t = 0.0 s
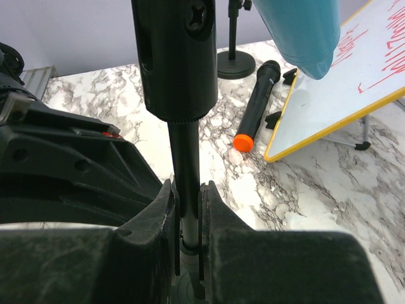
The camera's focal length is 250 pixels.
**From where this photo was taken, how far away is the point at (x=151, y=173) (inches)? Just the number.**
8

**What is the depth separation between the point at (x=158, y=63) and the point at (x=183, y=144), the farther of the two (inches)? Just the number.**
1

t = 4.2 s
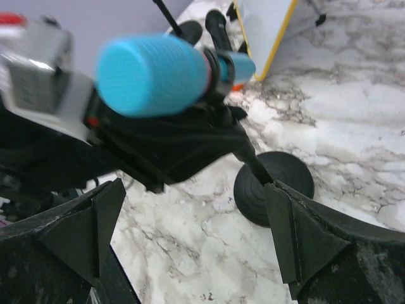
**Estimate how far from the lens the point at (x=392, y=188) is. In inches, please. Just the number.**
11

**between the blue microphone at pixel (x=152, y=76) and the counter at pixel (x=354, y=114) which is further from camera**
counter

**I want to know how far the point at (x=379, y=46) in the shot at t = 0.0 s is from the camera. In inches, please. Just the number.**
12

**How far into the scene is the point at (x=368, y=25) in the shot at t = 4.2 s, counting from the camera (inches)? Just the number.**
16

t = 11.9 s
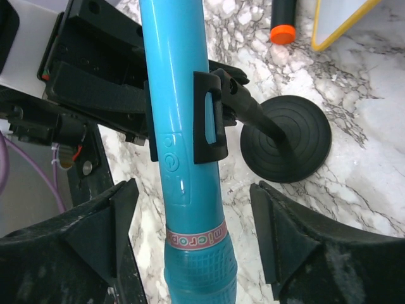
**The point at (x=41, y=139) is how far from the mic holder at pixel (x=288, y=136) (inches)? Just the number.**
17

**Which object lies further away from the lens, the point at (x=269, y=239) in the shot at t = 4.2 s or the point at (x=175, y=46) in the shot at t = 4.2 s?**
point at (x=269, y=239) in the shot at t = 4.2 s

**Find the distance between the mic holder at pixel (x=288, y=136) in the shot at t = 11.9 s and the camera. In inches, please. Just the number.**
12

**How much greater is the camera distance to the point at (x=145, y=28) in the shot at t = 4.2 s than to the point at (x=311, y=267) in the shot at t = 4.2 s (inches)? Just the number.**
26

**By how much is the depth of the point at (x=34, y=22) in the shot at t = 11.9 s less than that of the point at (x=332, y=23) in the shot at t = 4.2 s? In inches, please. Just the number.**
11

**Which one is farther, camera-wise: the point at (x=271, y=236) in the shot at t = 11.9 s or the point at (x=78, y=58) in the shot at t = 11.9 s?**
point at (x=78, y=58) in the shot at t = 11.9 s

